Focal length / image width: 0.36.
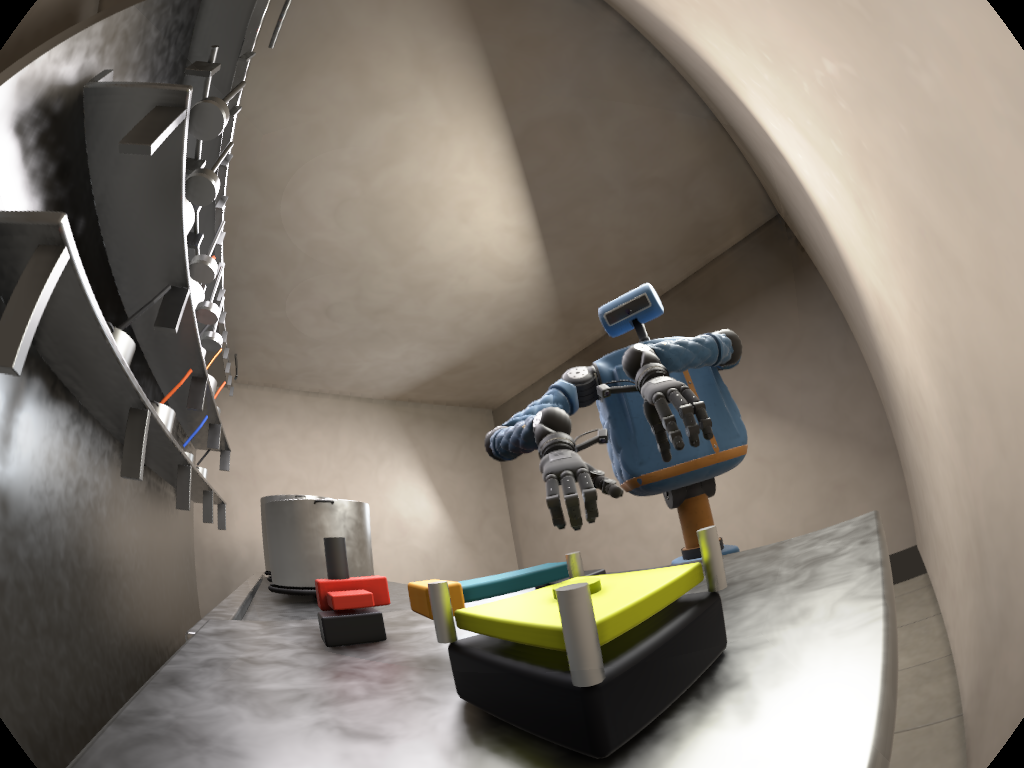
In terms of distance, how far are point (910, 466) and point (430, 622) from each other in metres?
2.49

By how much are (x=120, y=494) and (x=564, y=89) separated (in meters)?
3.02

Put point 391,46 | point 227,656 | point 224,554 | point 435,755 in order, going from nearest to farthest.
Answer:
point 435,755
point 227,656
point 391,46
point 224,554

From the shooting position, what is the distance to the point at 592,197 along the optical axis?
228.2 cm

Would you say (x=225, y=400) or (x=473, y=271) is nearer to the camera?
(x=473, y=271)

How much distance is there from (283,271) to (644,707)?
301.2cm

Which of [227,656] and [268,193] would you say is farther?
[268,193]

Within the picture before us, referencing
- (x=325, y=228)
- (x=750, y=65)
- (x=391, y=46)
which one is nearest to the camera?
(x=750, y=65)

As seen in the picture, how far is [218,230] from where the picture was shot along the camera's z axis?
109.0 centimetres

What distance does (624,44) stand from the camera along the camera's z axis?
1256 mm

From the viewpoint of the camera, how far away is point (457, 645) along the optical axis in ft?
0.74

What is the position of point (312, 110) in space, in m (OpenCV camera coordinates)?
(-1.031, -1.413, 1.334)

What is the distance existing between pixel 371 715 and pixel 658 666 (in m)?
0.21

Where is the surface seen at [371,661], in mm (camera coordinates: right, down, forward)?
(-160, 316, 315)

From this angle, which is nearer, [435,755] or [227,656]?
[435,755]

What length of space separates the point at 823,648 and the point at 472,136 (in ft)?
7.46

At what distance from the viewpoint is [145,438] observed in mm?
743

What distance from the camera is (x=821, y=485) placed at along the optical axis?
2.07m

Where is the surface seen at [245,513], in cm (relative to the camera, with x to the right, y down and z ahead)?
(-288.3, 140.1, 308.5)

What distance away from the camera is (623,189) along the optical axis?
7.328ft

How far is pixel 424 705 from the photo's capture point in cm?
20.4

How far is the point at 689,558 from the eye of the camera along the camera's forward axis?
2.848 feet

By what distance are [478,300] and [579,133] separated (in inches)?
67.62
